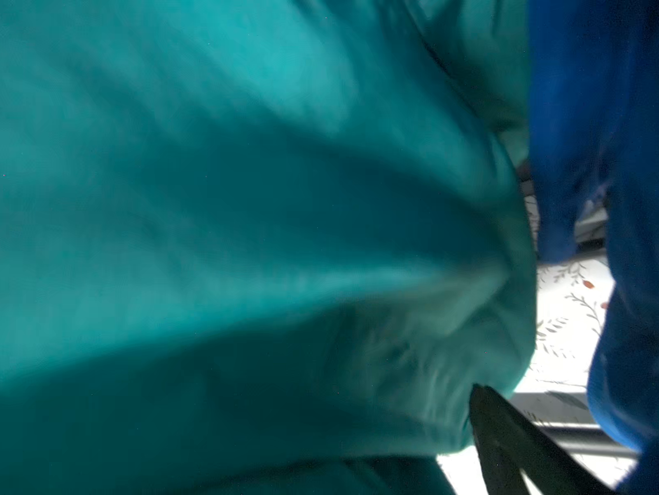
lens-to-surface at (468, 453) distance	286 millimeters.
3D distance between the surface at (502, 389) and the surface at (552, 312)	217 millimeters.
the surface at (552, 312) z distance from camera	296 millimeters.
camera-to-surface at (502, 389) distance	143 millimeters.
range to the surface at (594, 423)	240 millimeters.
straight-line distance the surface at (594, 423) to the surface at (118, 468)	347 millimeters.
